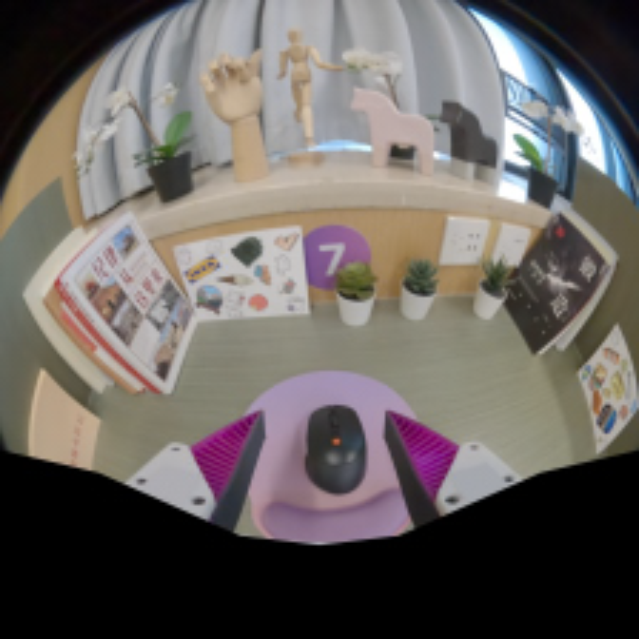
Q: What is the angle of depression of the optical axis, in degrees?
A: 46 degrees.
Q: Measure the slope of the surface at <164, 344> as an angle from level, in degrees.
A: 76 degrees.
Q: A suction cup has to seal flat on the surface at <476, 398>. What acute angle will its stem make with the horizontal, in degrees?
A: 90 degrees.
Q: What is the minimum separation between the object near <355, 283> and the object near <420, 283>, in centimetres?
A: 4.4 cm.
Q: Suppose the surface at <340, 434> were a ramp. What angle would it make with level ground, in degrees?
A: 17 degrees.
